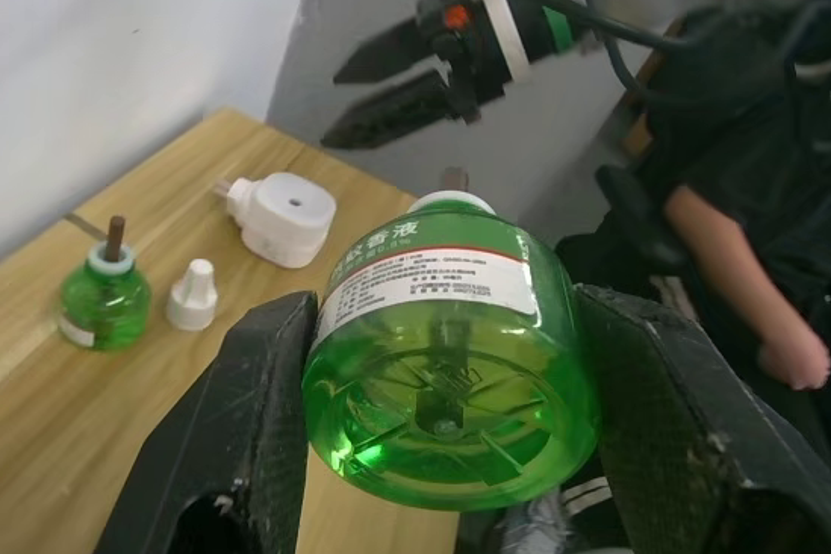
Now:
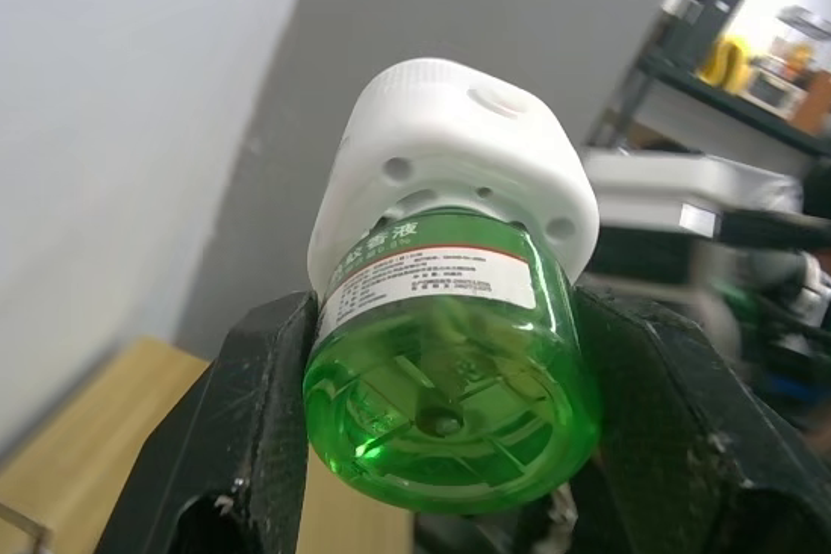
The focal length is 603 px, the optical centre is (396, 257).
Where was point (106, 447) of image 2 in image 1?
[188, 194]
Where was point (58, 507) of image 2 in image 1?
[140, 236]
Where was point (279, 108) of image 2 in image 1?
out of view
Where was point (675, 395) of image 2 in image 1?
on the gripper
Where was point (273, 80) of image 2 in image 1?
out of view
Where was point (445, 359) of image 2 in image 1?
moved
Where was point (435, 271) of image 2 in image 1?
moved
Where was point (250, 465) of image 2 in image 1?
on the gripper
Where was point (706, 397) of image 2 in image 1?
on the gripper
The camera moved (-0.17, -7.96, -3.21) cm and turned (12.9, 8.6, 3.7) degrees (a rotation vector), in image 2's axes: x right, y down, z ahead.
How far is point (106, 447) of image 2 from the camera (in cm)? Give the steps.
Match in image 1: (188, 194)
Lens distortion: small
Without the rotation = (188, 194) rotated by (-12.9, -8.6, -3.7) degrees = (79, 349)
Parallax in y = 349 - 447 = -98 px
Pixels from centre = 349 - 257 = 92 px
Depth = (focal length * move down - pixels from centre * move ahead) / parallax = (603 * (-7.96) - 92 * (-3.21)) / (-98) = (-4799.88 - (-295.32)) / (-98) = -4504.56 / (-98) = 46.0 cm
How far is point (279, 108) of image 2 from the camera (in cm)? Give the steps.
Match in image 1: out of view, so can't triangulate
Depth ~ 68.1 cm
